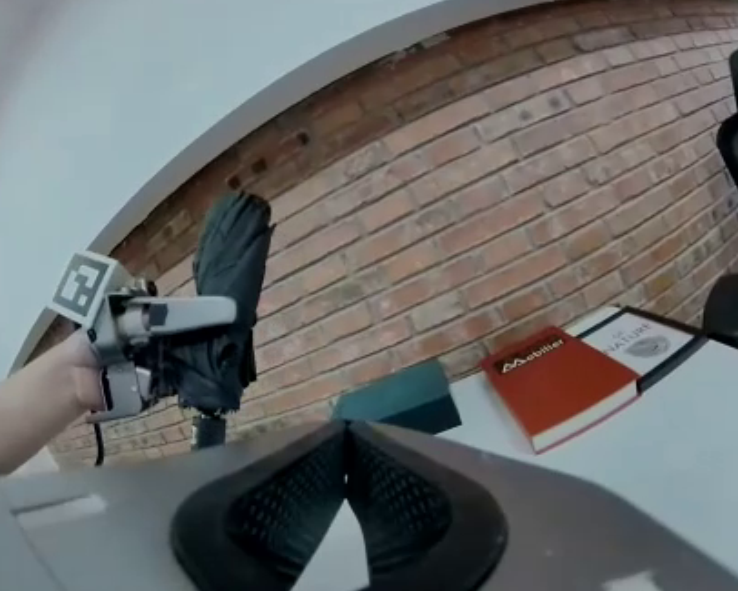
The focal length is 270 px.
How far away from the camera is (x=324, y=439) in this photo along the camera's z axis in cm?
9.2

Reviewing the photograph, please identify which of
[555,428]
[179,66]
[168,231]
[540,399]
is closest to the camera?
[555,428]

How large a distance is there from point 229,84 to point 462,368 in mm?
752

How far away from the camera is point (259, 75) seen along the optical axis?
0.394 meters

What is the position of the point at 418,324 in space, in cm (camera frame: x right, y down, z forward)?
(10.7, 6.2, 58.0)

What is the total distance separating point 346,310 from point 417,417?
266mm

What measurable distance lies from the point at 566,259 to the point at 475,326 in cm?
24.6

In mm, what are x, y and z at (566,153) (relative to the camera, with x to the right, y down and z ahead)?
(429, -300, 484)

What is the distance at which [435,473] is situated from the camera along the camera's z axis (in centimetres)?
6.9

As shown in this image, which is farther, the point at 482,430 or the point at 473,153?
the point at 473,153

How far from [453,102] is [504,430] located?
0.622 metres

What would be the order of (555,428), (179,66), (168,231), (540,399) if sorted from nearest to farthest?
(555,428) < (540,399) < (179,66) < (168,231)

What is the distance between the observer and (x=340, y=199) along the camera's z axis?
557 mm

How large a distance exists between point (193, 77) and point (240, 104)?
0.516 feet

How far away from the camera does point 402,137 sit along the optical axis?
521 millimetres

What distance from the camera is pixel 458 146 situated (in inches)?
20.14

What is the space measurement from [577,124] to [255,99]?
67.3cm

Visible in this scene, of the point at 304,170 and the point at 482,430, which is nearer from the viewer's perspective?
the point at 482,430

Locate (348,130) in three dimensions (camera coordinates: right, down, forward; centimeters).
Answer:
(-4.1, -35.5, 53.0)

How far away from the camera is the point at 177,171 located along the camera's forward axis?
0.483 metres

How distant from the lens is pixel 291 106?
1.742ft

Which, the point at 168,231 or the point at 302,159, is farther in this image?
the point at 168,231

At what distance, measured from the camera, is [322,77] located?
0.443 m
